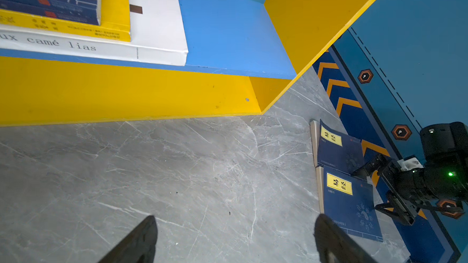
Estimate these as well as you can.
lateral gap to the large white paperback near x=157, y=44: Left by 89 mm
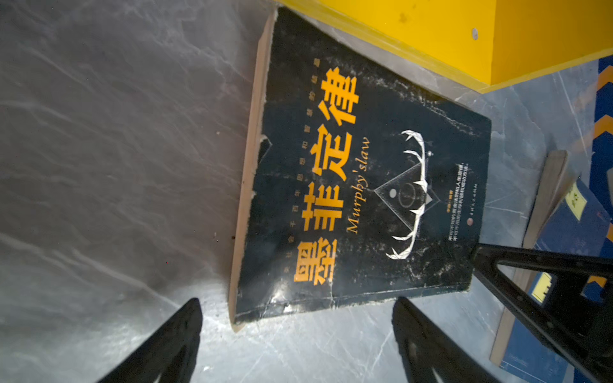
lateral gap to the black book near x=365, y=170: Right by 45 mm
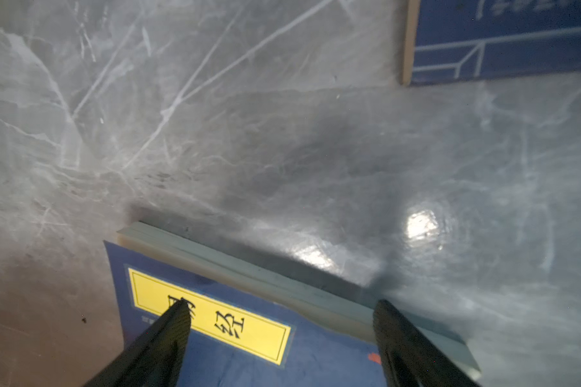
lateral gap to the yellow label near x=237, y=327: Left by 21 mm
